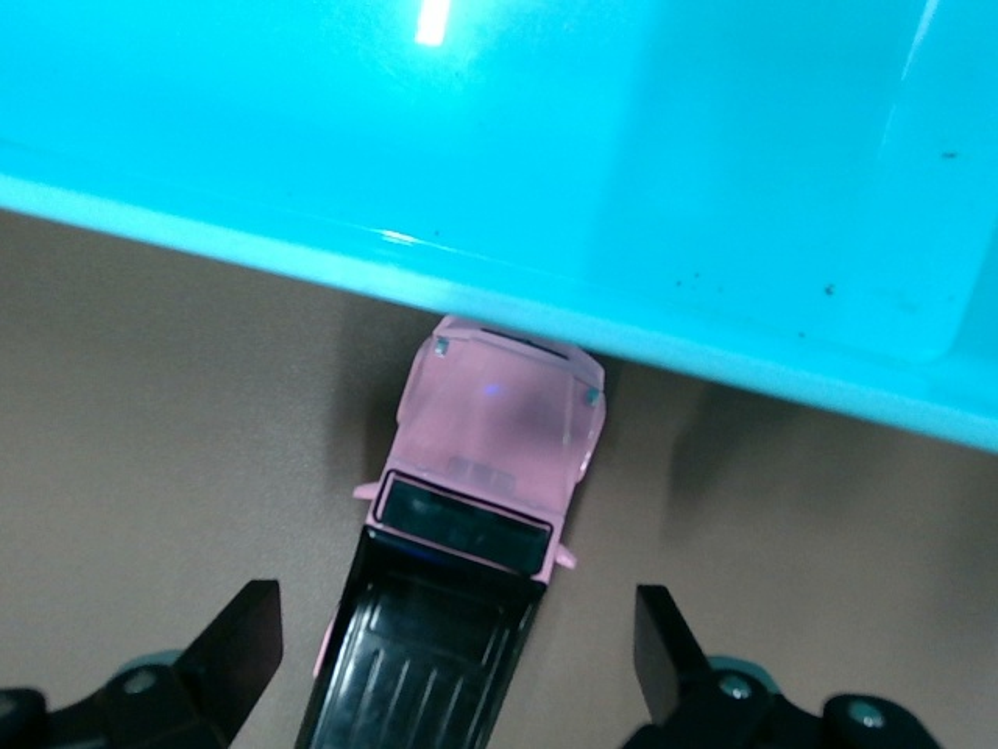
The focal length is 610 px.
Operator: Does the turquoise bin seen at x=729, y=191 appear on the left or right relative to the tool tip? Tell me briefly.
Robot: right
